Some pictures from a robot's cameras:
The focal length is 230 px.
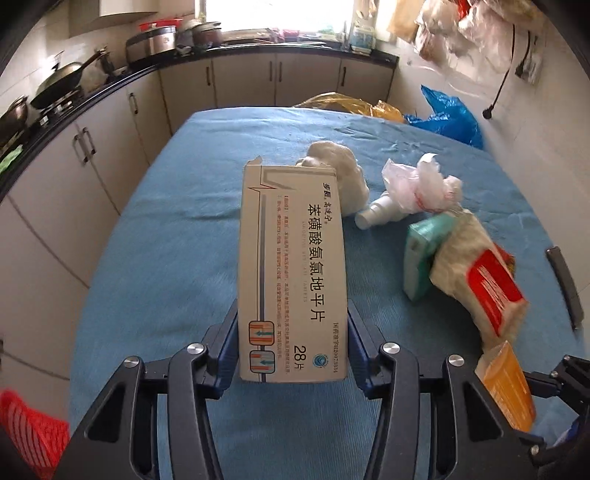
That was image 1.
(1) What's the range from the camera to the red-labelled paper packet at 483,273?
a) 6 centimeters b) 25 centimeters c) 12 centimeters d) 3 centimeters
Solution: c
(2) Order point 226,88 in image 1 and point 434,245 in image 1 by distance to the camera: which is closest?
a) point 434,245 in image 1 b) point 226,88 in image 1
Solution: a
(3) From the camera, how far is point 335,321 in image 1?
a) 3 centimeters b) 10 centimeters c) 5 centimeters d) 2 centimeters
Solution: b
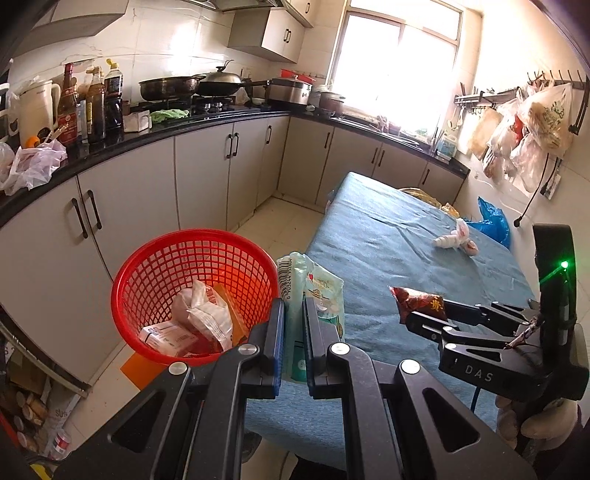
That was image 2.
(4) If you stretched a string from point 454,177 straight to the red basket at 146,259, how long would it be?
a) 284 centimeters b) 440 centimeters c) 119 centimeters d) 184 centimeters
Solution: d
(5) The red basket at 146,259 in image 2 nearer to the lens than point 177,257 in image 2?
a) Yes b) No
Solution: a
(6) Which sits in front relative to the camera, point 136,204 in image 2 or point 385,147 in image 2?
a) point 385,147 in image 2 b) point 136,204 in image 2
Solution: b
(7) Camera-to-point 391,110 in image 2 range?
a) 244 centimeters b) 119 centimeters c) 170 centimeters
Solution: c
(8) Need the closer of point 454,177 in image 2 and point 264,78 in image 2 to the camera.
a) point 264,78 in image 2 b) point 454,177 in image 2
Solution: b
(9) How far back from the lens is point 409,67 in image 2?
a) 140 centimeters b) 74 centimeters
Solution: a
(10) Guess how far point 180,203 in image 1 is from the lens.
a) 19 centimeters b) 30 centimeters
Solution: a
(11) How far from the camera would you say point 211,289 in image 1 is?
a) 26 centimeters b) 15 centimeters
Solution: b
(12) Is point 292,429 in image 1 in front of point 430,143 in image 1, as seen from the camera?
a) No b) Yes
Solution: b
